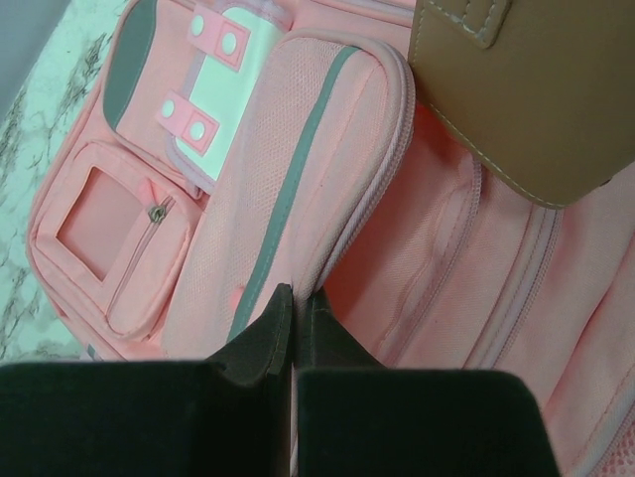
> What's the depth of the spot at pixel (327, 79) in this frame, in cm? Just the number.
15.1
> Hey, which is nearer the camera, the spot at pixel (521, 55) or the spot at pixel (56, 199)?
spot at pixel (521, 55)
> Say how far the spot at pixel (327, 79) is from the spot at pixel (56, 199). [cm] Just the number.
28.5
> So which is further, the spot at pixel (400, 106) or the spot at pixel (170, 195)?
spot at pixel (170, 195)
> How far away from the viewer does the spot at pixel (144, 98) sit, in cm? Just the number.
29.3
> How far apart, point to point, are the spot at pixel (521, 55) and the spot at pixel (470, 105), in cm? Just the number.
2.4
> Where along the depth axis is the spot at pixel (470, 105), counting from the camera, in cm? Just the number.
13.0
